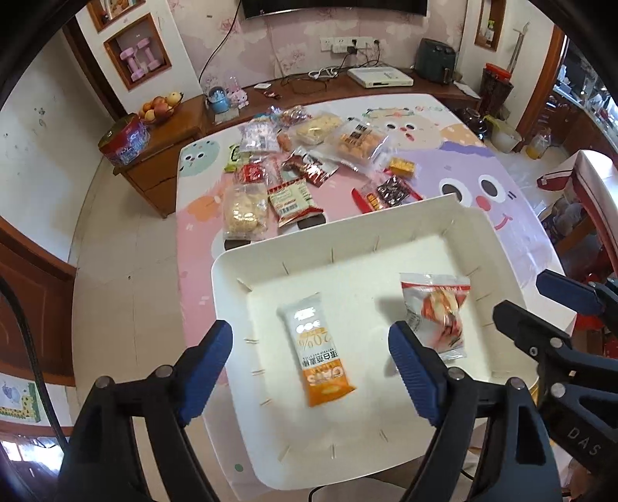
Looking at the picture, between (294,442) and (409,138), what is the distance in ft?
1.742

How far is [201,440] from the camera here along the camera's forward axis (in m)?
0.735

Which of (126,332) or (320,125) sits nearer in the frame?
(320,125)

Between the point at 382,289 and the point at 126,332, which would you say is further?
the point at 126,332

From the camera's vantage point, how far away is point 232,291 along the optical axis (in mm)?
256

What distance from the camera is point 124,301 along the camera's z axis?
3.410ft

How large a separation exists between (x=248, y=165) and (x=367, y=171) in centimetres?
19.0

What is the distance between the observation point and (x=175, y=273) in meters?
1.069

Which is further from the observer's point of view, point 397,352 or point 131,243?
point 131,243

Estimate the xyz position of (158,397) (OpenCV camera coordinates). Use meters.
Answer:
(-0.051, 0.047, 0.060)

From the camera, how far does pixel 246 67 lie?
3.251 ft

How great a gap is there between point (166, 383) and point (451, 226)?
34.1 centimetres

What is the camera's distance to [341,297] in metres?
0.286

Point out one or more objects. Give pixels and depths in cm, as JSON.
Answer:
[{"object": "white tray", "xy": [231, 278], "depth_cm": 25.8}, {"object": "cartoon tablecloth", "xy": [482, 185], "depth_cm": 33.5}, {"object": "orange-and-white oat bar", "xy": [317, 351], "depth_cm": 24.7}]

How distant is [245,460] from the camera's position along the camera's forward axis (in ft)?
0.704

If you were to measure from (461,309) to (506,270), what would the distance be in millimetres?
84

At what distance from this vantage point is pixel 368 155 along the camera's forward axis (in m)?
0.334

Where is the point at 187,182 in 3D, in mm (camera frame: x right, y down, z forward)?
(-232, -154, 401)
